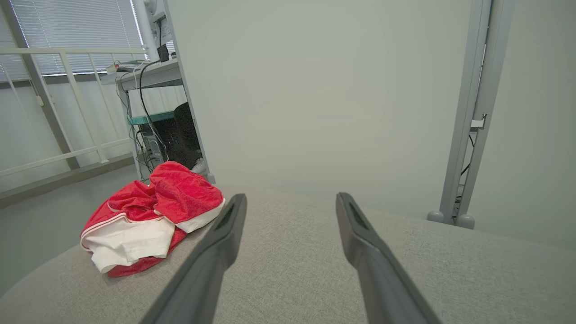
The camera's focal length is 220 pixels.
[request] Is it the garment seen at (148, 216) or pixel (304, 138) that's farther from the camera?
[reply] Pixel (304, 138)
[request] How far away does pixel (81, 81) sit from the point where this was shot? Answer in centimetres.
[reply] About 184.9 centimetres
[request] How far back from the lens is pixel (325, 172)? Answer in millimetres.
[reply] About 743 millimetres
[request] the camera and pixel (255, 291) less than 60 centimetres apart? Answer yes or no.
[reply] Yes
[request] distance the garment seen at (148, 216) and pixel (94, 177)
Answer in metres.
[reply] About 2.204 metres
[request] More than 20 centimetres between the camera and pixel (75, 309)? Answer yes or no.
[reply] Yes
